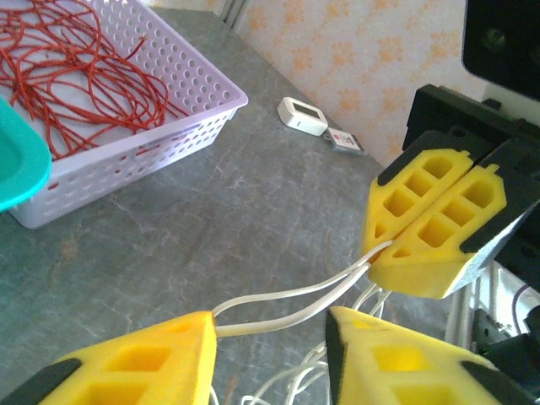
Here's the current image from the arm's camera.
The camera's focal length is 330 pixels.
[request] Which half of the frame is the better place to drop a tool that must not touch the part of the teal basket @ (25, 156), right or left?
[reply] right
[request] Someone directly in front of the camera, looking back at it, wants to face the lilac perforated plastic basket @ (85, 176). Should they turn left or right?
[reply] right
